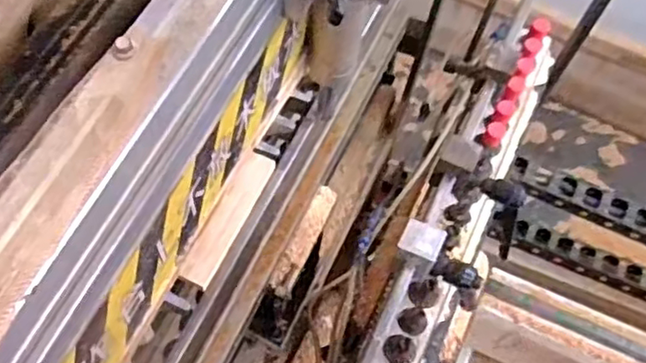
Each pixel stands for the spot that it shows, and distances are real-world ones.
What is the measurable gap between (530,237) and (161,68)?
1239mm

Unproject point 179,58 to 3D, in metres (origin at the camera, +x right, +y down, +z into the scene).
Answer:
(-0.072, -0.061, 0.305)

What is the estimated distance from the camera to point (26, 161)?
0.844 ft

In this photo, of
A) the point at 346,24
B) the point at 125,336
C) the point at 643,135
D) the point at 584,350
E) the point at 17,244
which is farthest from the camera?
the point at 643,135

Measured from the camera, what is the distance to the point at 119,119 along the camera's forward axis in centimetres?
27.6

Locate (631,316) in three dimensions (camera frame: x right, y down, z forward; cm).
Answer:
(62.0, 28.2, 138.3)

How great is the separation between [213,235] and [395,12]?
43.9 cm

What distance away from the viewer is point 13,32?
0.555m

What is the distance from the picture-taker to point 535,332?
1.192 m

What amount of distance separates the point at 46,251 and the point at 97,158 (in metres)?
0.047

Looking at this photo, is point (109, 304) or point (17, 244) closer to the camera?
point (17, 244)

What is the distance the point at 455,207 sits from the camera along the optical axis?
0.672 meters

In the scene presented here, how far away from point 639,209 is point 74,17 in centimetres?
103.0

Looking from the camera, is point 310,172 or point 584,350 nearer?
point 310,172

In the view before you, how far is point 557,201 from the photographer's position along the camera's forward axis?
3.980ft

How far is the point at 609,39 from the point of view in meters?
1.565

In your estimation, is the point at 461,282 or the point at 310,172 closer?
the point at 461,282

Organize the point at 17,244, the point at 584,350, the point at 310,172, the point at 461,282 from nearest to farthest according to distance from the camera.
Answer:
1. the point at 17,244
2. the point at 461,282
3. the point at 310,172
4. the point at 584,350

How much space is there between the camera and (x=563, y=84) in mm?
1692

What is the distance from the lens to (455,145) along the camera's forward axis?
22.14 inches

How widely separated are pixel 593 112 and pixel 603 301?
533 mm

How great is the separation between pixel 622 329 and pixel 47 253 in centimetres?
116.3

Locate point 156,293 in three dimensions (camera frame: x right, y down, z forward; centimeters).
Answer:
(-10.9, 7.4, 39.4)
